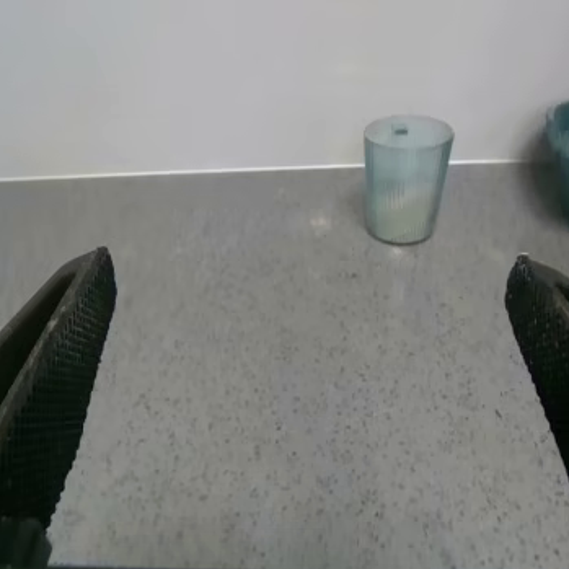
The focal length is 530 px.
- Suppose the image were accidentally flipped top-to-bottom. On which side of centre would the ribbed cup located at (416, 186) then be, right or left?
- Right.
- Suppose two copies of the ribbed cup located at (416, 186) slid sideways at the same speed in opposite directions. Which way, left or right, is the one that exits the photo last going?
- Left.
